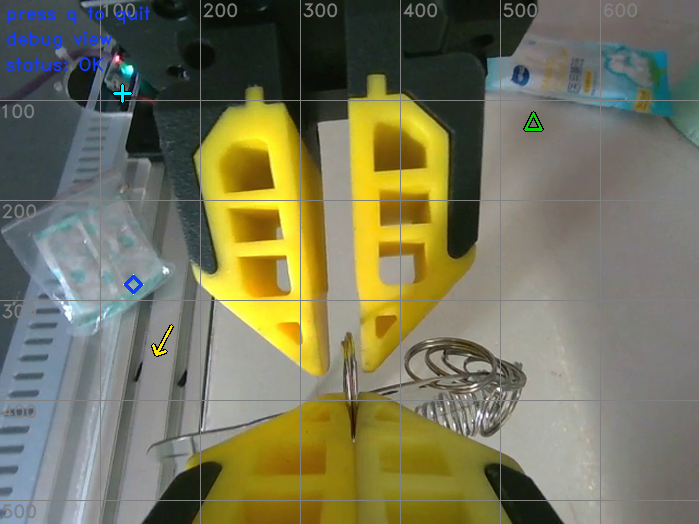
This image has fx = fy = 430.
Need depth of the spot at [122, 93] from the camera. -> 368 mm
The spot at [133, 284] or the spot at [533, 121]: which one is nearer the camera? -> the spot at [133, 284]
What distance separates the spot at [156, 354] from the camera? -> 281 mm
